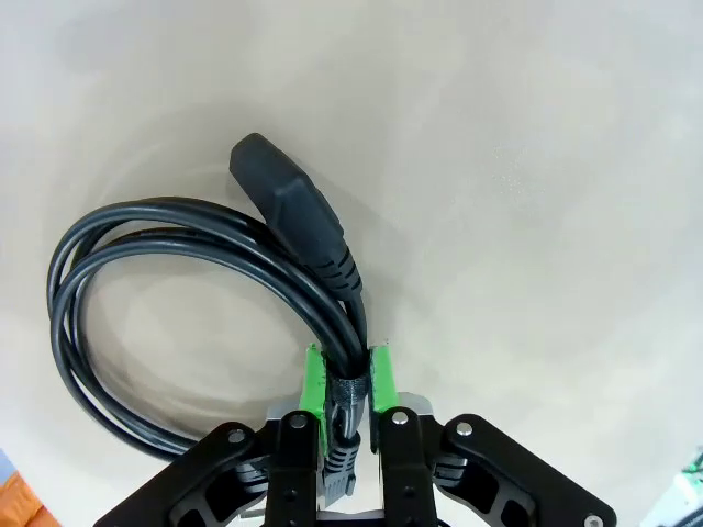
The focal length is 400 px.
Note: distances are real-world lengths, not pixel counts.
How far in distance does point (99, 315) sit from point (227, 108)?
0.362ft

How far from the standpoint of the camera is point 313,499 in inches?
3.06

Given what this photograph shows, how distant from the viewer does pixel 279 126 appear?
128 millimetres

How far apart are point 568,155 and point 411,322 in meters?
0.09

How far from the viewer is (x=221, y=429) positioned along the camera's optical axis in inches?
3.92

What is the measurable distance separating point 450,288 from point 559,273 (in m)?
0.05

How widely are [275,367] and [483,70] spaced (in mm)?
145

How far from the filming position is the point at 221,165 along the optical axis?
0.435 ft

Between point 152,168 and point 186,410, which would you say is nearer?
point 152,168

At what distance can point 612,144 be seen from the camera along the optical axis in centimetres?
13.0

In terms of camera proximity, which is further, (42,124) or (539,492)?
(42,124)

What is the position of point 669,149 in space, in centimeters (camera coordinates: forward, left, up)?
(13.0, -14.1, 5.4)

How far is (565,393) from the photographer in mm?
182

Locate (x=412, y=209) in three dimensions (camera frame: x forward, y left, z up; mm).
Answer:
(141, -22, 22)

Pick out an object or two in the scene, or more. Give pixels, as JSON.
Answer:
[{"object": "cable", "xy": [288, 198]}]

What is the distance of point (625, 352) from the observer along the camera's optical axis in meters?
0.17

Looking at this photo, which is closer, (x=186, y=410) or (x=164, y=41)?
(x=164, y=41)

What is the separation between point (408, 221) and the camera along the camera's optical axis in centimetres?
14.3
